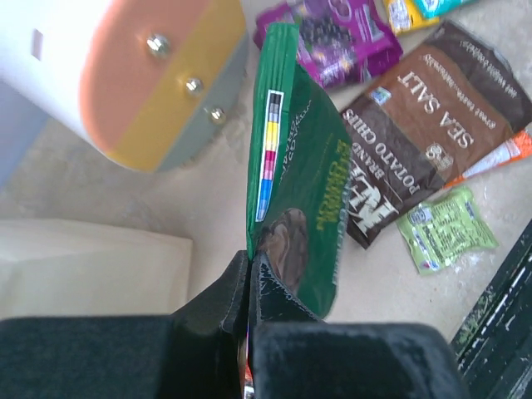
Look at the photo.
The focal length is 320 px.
Q: Which sits further from the lens, the yellow-orange packet near (405, 18) or the cream paper bag?
(A) the yellow-orange packet
(B) the cream paper bag
A: A
Q: I'm curious how wide the green packet near (442, 229) is.
(A) 4.7 cm
(B) 1.1 cm
(C) 2.3 cm
(D) 9.6 cm
A: D
Q: What is the direct line distance between the yellow-orange packet near (405, 18) and the cream paper bag near (65, 268)?
(A) 26.9 cm
(B) 49.7 cm
A: B
Q: Can you tell how far the green packet near (442, 229) is from the camera?
(A) 78.4 cm
(B) 40.8 cm
(C) 150.7 cm
A: B
